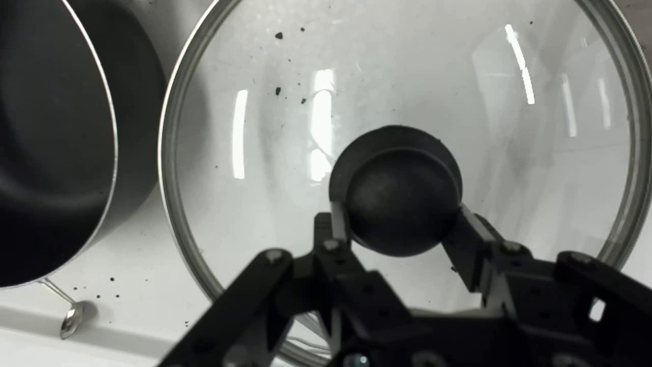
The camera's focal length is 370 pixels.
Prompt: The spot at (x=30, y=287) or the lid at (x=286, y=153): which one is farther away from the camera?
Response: The spot at (x=30, y=287)

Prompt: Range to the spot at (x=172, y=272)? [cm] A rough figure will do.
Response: Approx. 38 cm

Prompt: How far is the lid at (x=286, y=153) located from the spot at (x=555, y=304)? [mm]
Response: Approx. 260 mm

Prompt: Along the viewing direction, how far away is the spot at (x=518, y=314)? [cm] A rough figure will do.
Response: Approx. 9 cm

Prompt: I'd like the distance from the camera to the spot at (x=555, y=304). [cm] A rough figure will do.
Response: Approx. 9 cm

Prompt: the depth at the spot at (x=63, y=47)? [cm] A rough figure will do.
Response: Approx. 32 cm

